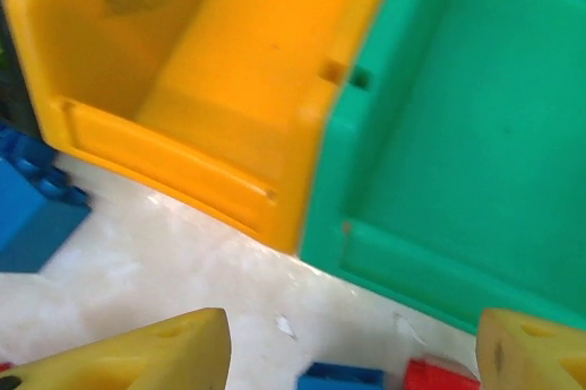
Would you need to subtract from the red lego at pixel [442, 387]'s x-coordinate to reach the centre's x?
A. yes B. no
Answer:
A. yes
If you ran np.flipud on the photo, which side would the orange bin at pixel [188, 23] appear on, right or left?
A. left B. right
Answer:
A. left
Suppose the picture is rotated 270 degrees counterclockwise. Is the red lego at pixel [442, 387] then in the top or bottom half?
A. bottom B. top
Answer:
A. bottom
